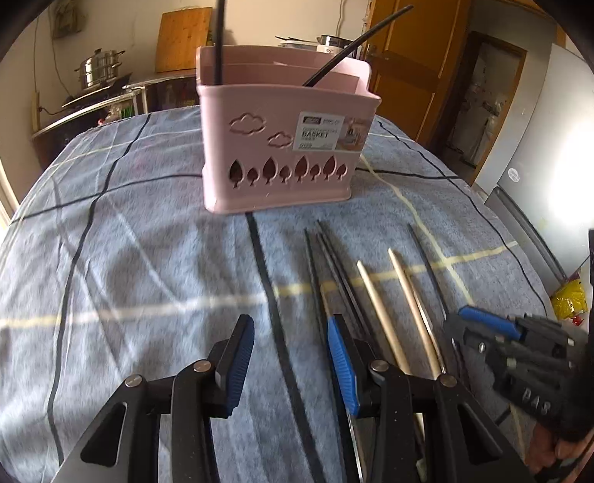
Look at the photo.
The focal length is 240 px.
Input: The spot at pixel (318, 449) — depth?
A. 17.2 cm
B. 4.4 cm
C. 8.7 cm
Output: C. 8.7 cm
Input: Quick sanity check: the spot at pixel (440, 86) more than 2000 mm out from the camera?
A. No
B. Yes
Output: A. No
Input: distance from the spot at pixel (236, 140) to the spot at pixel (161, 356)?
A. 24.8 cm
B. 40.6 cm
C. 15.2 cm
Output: C. 15.2 cm
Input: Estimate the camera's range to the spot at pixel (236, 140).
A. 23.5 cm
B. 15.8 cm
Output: B. 15.8 cm
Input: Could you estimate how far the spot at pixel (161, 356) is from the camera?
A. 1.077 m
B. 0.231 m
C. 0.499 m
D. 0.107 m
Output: D. 0.107 m
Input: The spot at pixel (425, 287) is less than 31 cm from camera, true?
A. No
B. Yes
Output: B. Yes
